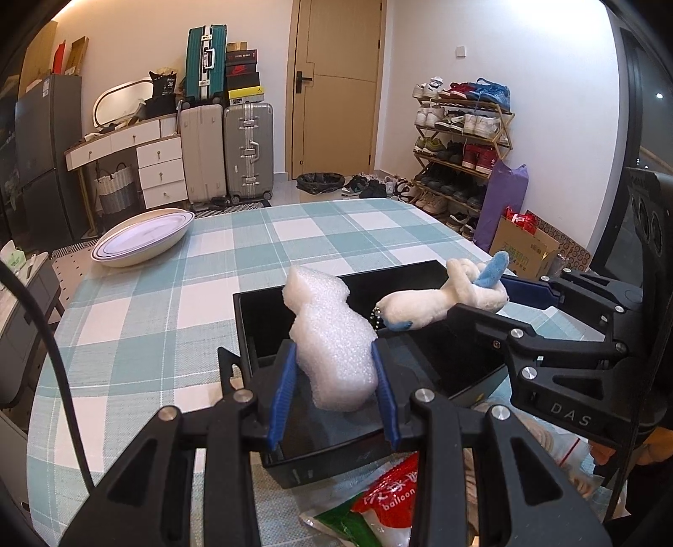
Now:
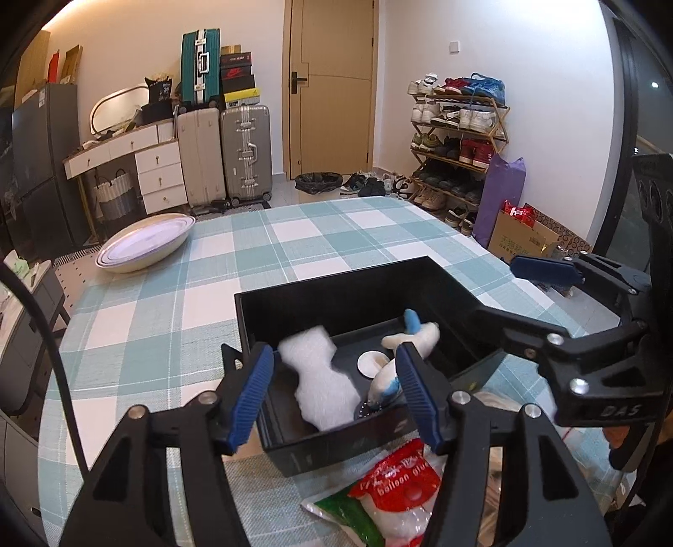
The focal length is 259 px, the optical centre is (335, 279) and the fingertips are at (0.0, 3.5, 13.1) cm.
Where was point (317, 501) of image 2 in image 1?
[317, 515]
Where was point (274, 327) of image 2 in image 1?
[272, 330]
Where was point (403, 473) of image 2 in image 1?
[409, 488]
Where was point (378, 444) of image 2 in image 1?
[381, 457]
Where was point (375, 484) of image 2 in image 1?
[380, 498]
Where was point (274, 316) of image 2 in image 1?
[273, 318]
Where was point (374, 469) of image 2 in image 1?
[378, 483]
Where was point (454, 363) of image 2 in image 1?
[456, 374]
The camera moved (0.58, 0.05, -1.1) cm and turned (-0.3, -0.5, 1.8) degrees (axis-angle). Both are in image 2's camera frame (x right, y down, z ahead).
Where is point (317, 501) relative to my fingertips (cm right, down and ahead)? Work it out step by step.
Same point in image 1: (317, 515)
Lens distortion: too large to triangulate
Depth ~ 11.7 cm
Right of the camera ~ -1.1 cm
Down from the camera ~ 13.8 cm
From the fingertips = (right, down, depth) - fingertips = (-1.1, 13.8, 11.7) - (0.0, 3.5, 13.1) = (-1.1, 10.3, -1.4) cm
Is that point where the fingertips would close? no
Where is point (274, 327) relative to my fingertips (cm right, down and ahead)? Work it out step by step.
Same point in image 1: (272, 330)
Lens distortion: small
Without the rotation = (272, 330) rotated by (0.3, 0.5, -1.8) degrees = (276, 330)
Disparity in y = 330 - 327 = 3 px, too small to triangulate
Depth ~ 20.9 cm
Right of the camera ~ -5.1 cm
Down from the camera ~ 3.9 cm
From the fingertips = (right, down, depth) - fingertips = (-5.1, 3.9, 20.9) - (0.0, 3.5, 13.1) = (-5.1, 0.4, 7.8) cm
Is that point where the fingertips would close? no
